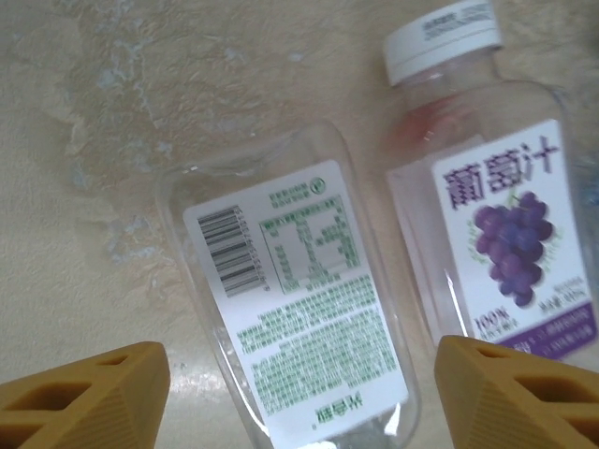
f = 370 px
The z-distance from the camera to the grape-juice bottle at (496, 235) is 0.134 meters.
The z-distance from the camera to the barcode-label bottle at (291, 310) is 0.122 meters.
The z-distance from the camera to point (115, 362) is 0.080 meters.
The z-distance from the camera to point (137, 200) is 0.147 meters.
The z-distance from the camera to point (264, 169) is 0.119 meters.
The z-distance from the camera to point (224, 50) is 0.146 meters.
